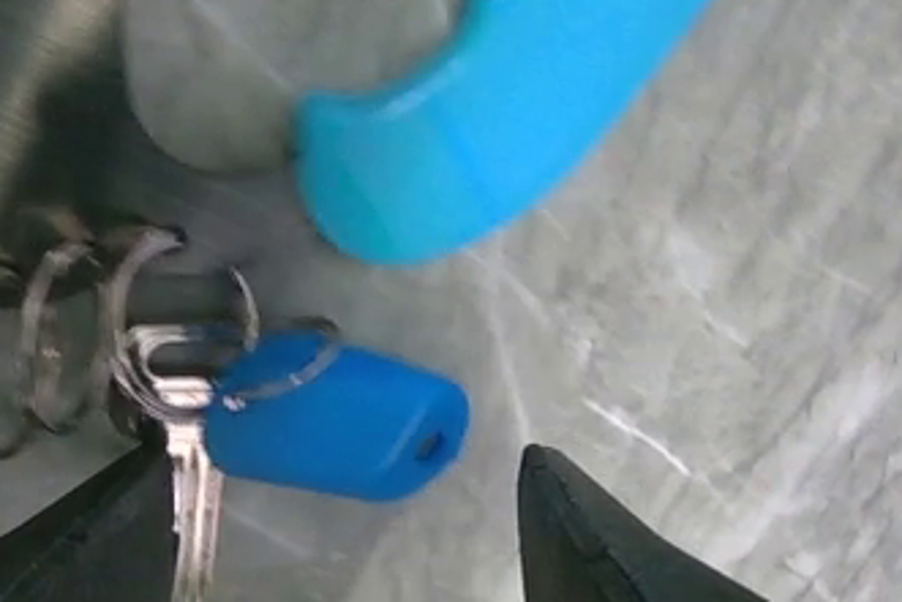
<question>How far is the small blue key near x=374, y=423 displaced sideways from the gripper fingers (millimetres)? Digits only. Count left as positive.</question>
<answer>-5</answer>
